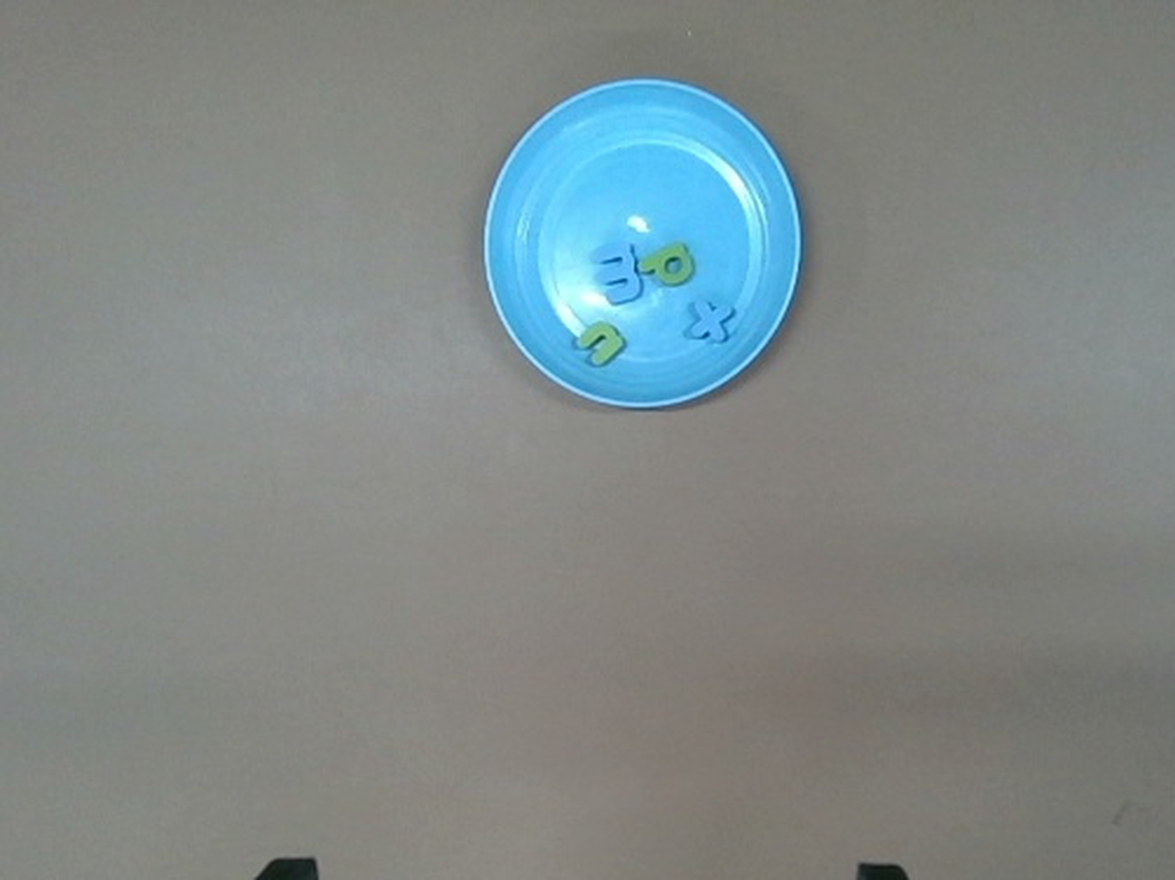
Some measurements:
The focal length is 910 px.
**Tell me how wide the blue plate at pixel (x=644, y=239) is. [centimetres]**
19.8 cm

